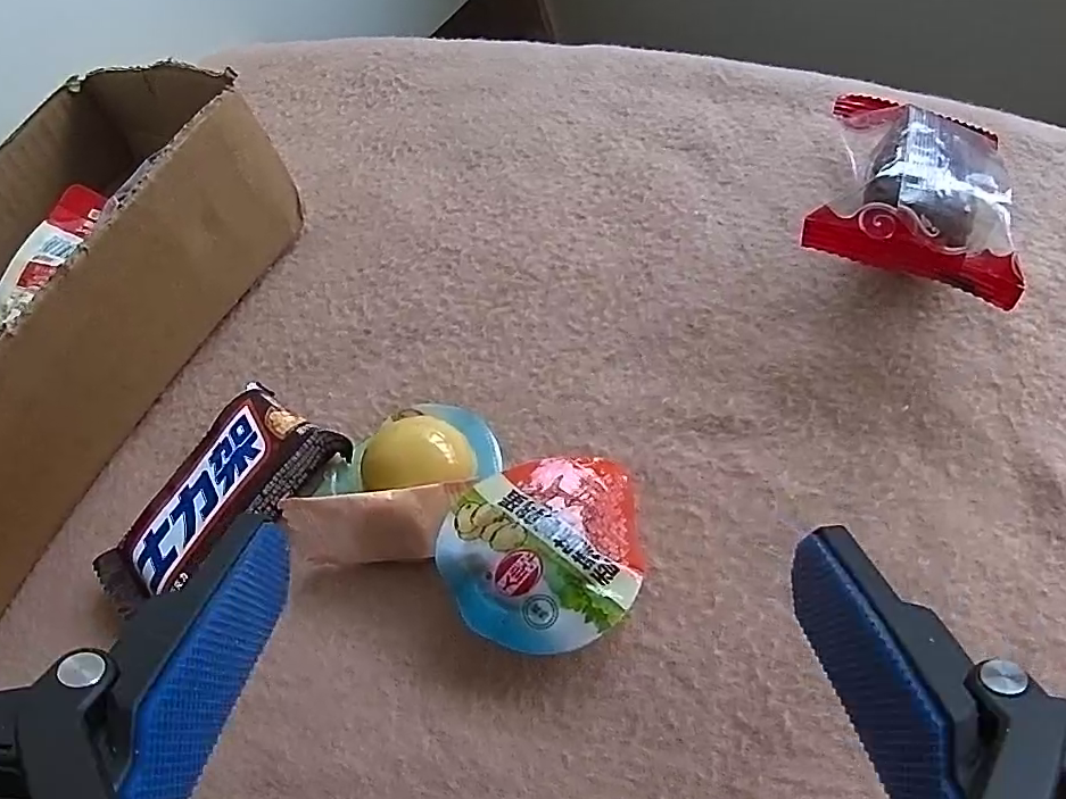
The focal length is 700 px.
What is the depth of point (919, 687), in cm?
6.7
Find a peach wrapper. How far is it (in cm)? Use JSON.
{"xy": [369, 522], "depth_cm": 14.8}
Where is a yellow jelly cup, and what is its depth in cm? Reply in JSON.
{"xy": [418, 451], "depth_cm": 15.5}
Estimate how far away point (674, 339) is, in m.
0.17
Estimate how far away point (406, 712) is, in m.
0.13
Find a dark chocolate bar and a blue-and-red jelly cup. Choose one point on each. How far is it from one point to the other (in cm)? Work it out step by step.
Dark chocolate bar: pixel (217, 500), depth ≈ 15.7 cm
Blue-and-red jelly cup: pixel (544, 550), depth ≈ 13.3 cm
Offset across the image ≈ 8.0 cm
Depth offset = 15.7 − 13.3 = 2.4 cm
Distance = √(offset across the image² + depth offset²) = √(8.0² + 2.4²) = 8.4 cm
